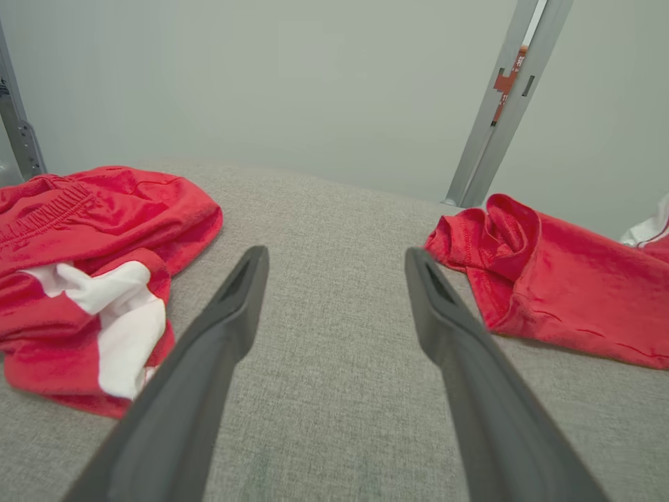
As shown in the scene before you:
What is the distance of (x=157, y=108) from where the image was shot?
0.686m

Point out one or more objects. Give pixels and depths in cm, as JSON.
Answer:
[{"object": "orange strip", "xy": [508, 81], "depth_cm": 58.7}, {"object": "grey metal post", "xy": [479, 149], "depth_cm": 66.1}]

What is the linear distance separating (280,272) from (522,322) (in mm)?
168

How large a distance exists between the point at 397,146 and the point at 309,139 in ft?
0.580

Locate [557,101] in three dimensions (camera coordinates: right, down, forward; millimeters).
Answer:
(392, -263, 594)

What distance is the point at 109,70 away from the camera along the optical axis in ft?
2.135

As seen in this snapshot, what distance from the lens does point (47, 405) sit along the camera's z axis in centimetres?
15.8

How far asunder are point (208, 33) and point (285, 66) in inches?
6.00

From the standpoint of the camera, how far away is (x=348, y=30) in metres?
0.572

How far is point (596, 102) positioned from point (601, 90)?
2.0cm

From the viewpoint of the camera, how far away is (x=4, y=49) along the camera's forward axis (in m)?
0.637

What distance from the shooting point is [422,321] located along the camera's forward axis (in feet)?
0.286

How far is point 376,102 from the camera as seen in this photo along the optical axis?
2.080 ft

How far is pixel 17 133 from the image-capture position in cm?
72.0

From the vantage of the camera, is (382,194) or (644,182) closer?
(382,194)

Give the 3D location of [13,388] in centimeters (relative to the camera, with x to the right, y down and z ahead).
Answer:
(-16.2, 7.0, 16.2)

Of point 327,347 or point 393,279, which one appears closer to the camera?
point 327,347

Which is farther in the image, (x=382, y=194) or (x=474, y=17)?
(x=474, y=17)
